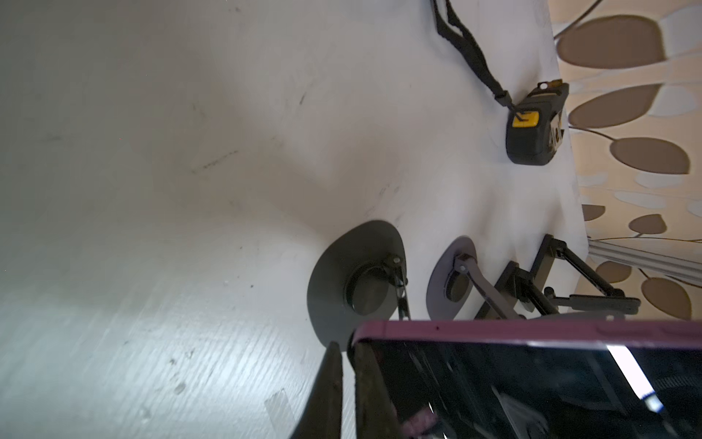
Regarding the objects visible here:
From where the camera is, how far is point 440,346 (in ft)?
0.27

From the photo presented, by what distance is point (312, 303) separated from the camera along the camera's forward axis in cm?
14.2

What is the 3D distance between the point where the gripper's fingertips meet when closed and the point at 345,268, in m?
0.06

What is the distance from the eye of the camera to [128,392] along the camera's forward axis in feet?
0.32

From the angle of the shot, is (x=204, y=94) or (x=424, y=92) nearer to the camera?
(x=204, y=94)

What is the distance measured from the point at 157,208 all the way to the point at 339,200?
0.270ft

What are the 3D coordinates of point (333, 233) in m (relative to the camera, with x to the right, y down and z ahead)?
(-0.010, 0.008, 0.142)

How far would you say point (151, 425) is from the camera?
10.5 cm

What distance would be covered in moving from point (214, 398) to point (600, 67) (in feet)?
1.64

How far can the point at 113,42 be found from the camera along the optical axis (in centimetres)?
7.6

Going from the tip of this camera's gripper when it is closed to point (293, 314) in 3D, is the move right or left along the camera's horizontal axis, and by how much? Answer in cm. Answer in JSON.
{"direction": "left", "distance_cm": 3.1}

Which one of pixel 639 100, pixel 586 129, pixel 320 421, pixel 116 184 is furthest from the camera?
pixel 586 129

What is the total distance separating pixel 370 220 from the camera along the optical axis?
15.7cm

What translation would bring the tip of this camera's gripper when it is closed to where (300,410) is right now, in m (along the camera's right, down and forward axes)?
(-0.031, 0.063, 0.060)

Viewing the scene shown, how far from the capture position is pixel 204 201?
100 mm

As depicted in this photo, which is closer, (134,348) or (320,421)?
(320,421)

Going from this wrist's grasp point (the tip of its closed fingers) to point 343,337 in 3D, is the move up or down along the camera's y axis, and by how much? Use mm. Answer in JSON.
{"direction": "down", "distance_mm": 23}

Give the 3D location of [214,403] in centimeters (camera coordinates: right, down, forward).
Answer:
(-6.7, 8.5, 12.0)

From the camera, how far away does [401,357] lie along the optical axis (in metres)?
0.09

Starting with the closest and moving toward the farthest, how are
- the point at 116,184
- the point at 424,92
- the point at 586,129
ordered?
the point at 116,184 → the point at 424,92 → the point at 586,129

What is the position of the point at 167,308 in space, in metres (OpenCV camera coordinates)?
(-0.075, 0.034, 0.100)

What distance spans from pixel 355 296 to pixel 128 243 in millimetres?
115

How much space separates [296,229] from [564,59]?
0.41m

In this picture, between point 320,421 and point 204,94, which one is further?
point 204,94

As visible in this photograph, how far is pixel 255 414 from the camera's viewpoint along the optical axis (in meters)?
0.14

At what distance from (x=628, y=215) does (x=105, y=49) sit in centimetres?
83.6
